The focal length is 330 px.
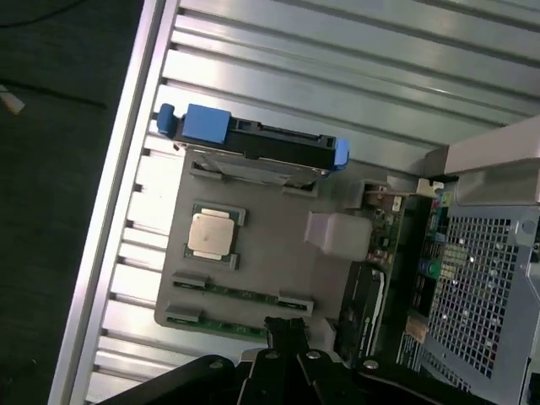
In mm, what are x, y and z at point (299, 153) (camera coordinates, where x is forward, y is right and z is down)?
(208, 19, -33)

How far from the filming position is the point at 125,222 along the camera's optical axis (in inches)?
14.10

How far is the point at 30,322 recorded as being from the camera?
45.71 inches

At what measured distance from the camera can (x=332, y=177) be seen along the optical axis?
35.9 cm

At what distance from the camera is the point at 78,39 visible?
3.896ft

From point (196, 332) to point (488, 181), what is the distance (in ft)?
1.031

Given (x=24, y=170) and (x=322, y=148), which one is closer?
(x=322, y=148)

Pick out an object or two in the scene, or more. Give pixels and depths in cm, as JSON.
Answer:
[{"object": "ram", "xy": [235, 294], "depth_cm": 34.8}, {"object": "processor", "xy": [212, 234], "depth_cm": 33.8}]

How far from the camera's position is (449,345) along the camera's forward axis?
0.270m

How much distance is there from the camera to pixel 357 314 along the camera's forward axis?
29.4cm

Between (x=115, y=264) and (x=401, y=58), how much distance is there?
0.388 meters

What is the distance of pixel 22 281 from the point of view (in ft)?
3.828

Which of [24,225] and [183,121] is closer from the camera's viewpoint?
[183,121]

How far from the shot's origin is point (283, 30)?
1.200 feet

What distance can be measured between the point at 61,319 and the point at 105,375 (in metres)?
1.004

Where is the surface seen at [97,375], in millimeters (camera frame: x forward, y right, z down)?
(353, -185, 182)

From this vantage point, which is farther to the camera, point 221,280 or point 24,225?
point 24,225

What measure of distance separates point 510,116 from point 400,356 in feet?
0.961
